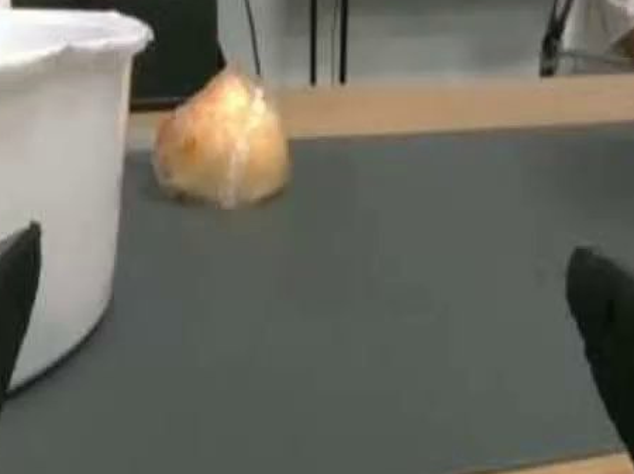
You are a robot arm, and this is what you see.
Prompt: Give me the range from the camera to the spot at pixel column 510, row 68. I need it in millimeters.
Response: Looks like 3327 millimeters.

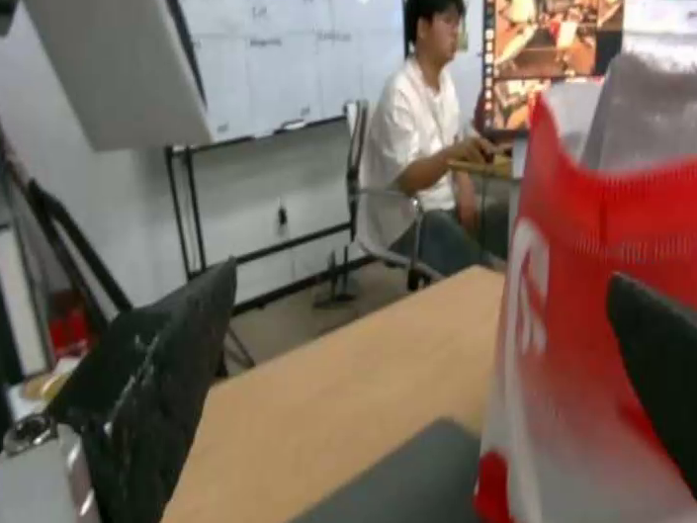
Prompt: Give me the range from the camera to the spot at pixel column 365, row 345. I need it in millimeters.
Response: Looks like 733 millimeters.

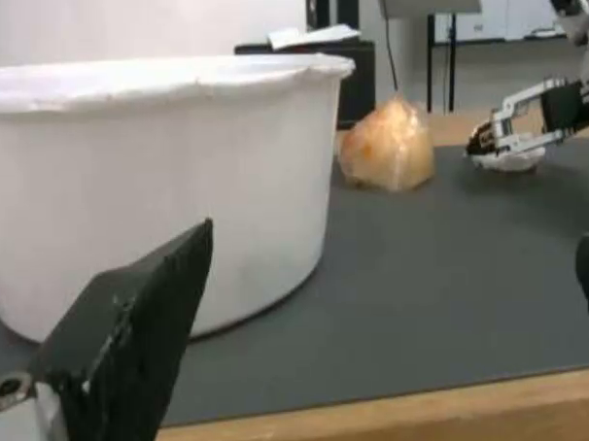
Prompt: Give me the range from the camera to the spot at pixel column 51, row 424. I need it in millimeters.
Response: Looks like 76 millimeters.

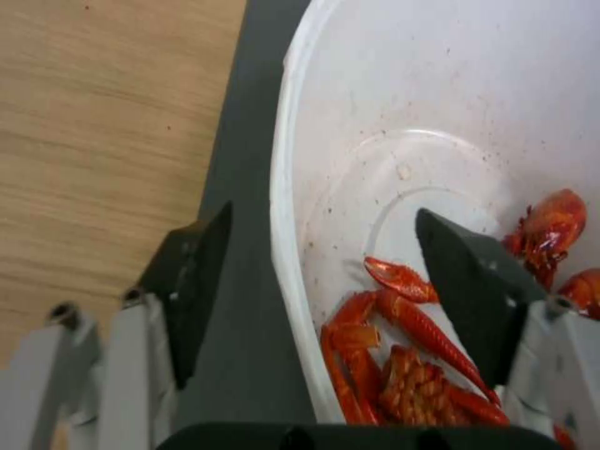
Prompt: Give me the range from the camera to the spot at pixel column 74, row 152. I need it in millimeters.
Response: Looks like 187 millimeters.

